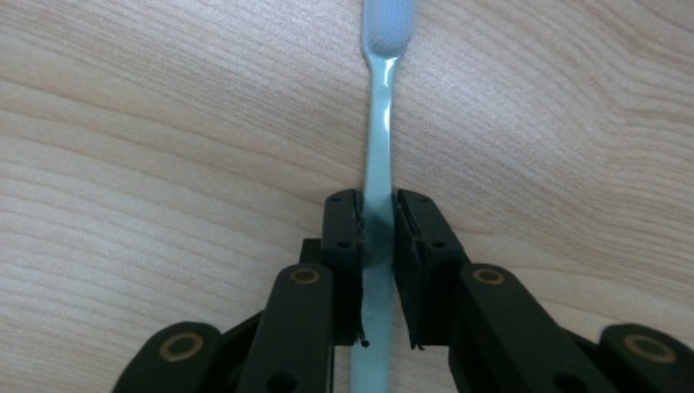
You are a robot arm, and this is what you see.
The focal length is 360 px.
What distance is the wooden table near (164, 123) from the camera at? (in inches)

4.1

From where this photo was taken, how far away is the pale blue toothbrush near (378, 123)? (in inches)

4.0

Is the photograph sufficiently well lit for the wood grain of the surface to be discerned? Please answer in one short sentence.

Yes, the lighting is sufficient for the wood grain to be discerned.

Please tell me the depth of the surface at (387, 128) as seen from the camera. (in inches)

4.0

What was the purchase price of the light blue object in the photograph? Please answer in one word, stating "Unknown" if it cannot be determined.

Unknown

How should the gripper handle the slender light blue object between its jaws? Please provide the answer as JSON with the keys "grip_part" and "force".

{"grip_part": "handle", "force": "gentle"}

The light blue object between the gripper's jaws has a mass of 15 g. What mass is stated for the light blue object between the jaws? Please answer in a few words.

15 g

